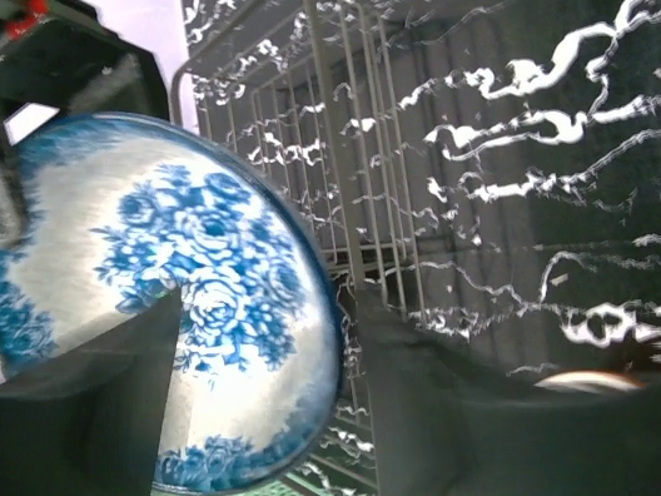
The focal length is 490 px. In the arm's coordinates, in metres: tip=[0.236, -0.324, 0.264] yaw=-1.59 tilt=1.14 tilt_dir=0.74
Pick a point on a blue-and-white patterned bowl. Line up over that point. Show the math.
Blue-and-white patterned bowl: at (145, 209)
Going straight down, the gripper lands at: (624, 230)
Offset right in the picture ~ -0.037 m
Offset up in the picture ~ 0.022 m
Picture right, in the arm's axes = (cos(yaw), sin(yaw)) = (cos(-1.59), sin(-1.59)) = (-0.019, -1.000)
Picture up, in the arm's axes = (-sin(yaw), cos(yaw)) = (1.000, -0.019)
Move = offset right * picture right + offset up * picture up = -0.037 * (-0.019, -1.000) + 0.022 * (1.000, -0.019) = (0.023, 0.037) m
Target = tip + move = (0.236, -0.324) + (0.023, 0.037) = (0.259, -0.287) m
Distance to move = sqrt(0.023**2 + 0.037**2) = 0.044 m
Already lined up (within 0.02 m)? 0.044 >= 0.02, so no
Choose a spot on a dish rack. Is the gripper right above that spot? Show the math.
Dish rack: at (296, 97)
Going straight down, the gripper lands at: (624, 230)
Offset right in the picture ~ -0.328 m
Offset up in the picture ~ 0.105 m
Picture right, in the arm's axes = (cos(yaw), sin(yaw)) = (cos(-1.59), sin(-1.59)) = (-0.019, -1.000)
Picture up, in the arm's axes = (-sin(yaw), cos(yaw)) = (1.000, -0.019)
Move = offset right * picture right + offset up * picture up = -0.328 * (-0.019, -1.000) + 0.105 * (1.000, -0.019) = (0.111, 0.326) m
Target = tip + move = (0.236, -0.324) + (0.111, 0.326) = (0.347, 0.002) m
Distance to move = sqrt(0.111**2 + 0.326**2) = 0.344 m
Lined up (within 0.02 m)? 0.344 >= 0.02, so no
